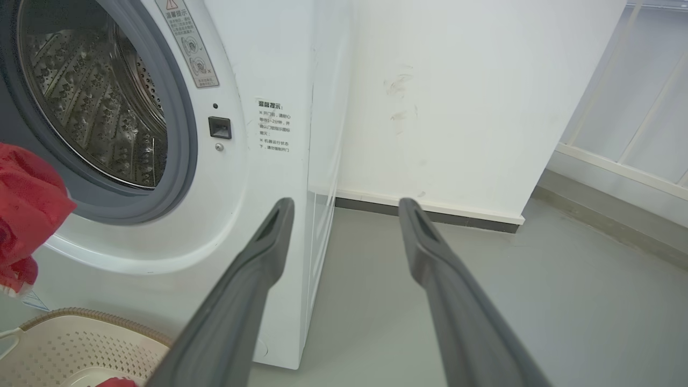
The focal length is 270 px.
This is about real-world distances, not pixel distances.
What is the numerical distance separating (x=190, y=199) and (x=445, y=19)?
765 millimetres

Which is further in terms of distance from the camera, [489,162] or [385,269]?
[489,162]

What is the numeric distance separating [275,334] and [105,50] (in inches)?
28.39

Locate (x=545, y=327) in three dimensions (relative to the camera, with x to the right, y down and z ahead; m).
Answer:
(0.524, 0.354, 0.666)

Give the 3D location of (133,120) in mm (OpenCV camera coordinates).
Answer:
(-493, -166, 610)

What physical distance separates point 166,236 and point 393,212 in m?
0.784

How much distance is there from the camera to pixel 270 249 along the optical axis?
86 millimetres

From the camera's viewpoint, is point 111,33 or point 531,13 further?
point 531,13

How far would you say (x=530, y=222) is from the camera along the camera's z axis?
1.080m

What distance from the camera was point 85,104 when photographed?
1.777ft

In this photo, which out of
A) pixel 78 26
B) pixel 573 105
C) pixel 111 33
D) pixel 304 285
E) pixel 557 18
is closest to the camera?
pixel 304 285

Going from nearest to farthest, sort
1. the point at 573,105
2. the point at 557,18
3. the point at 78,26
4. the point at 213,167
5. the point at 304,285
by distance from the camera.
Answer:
the point at 213,167 → the point at 304,285 → the point at 78,26 → the point at 557,18 → the point at 573,105

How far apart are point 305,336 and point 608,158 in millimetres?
1539

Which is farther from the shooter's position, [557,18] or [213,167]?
[557,18]

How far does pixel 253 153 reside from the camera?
0.891 feet

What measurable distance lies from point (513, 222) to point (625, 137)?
744 millimetres

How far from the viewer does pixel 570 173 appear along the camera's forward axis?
1347 millimetres

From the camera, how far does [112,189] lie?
1.401ft

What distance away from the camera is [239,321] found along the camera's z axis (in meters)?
0.066

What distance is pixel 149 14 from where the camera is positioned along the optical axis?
235mm

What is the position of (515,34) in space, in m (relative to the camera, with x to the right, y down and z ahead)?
(0.470, -0.427, 0.707)

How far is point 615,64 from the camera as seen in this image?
1080mm

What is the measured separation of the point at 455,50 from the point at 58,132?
2.987 feet
